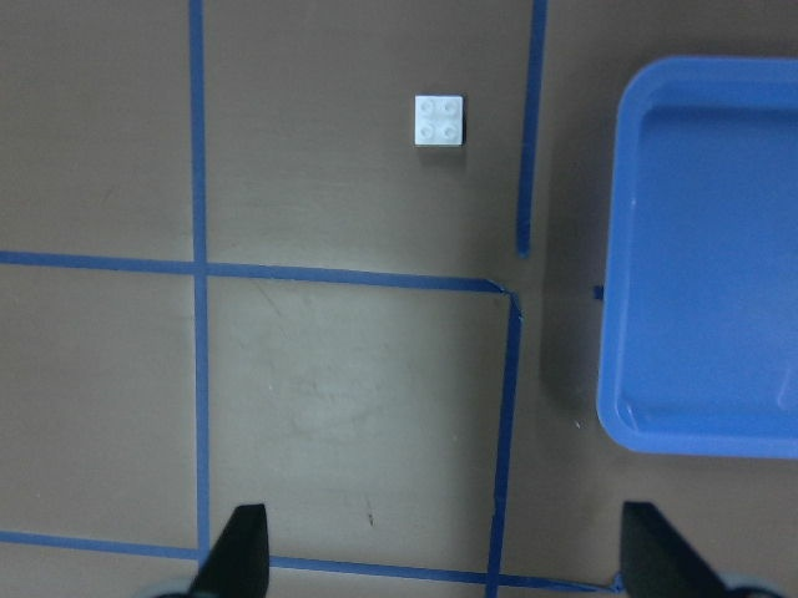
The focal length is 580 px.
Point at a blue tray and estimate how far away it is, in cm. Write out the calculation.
Location: (700, 376)
Edges: (697, 57), (697, 454)
Apparent size = 454 - 57 = 397 px
Real size: about 23.7 cm
Distance = focal length * real size / apparent size = 580 * 23.7 / 397 = 34.6 cm
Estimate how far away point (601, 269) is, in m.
0.371
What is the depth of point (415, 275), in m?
0.378
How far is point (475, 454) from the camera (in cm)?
39.8
